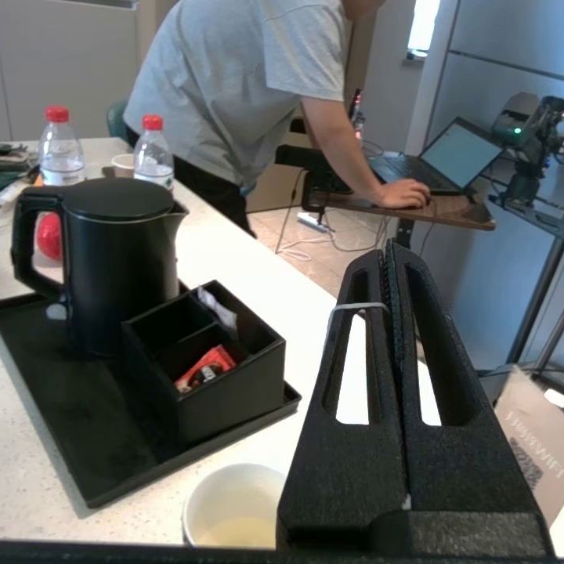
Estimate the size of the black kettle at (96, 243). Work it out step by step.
Physical size ≈ 21.0 cm
Edge pixels: (85, 351), (104, 179)
Size in the image = sqrt((104 - 85)^2 + (351 - 179)^2) = 173 px
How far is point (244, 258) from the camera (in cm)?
88.5
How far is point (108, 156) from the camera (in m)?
1.241
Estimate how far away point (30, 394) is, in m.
0.543
